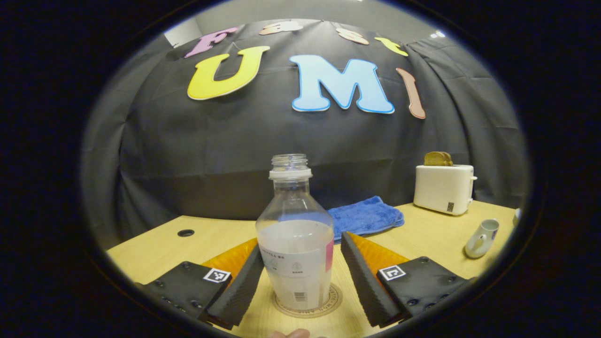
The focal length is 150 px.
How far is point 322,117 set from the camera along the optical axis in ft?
1.332

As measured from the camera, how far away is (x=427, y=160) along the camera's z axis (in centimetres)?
40.1

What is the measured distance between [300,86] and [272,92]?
3.56 inches

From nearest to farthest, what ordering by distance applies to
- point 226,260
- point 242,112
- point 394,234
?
1. point 226,260
2. point 394,234
3. point 242,112

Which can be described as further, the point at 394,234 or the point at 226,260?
the point at 394,234

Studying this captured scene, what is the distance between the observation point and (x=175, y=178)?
1.238ft

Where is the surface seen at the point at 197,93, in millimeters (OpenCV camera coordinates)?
(-344, -302, 348)

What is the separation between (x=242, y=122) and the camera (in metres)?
0.383

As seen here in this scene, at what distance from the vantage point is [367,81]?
408 millimetres

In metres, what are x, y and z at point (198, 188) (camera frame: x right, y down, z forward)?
(-0.318, 0.056, 0.394)

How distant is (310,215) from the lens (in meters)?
0.108

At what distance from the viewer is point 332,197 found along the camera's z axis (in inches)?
17.07

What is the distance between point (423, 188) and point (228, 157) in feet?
2.144

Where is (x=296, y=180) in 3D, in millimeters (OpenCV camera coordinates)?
(-3, 6, 112)

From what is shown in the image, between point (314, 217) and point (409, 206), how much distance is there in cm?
51.7

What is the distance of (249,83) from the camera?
370 millimetres

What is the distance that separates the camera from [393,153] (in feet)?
1.442

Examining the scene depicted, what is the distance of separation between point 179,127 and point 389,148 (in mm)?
714

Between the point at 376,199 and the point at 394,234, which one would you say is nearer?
the point at 394,234

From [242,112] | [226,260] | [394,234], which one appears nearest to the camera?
[226,260]

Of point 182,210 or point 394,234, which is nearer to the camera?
point 394,234

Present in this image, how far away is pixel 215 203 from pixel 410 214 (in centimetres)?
62.0

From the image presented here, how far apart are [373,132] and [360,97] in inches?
5.46
